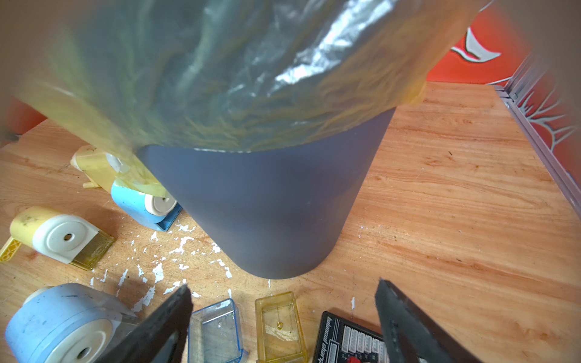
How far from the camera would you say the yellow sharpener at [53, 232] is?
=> 24 cm
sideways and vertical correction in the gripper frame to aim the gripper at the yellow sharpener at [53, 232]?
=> left: 27 cm, then down: 7 cm
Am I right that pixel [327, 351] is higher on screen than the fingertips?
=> no
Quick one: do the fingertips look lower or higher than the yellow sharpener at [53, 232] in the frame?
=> lower
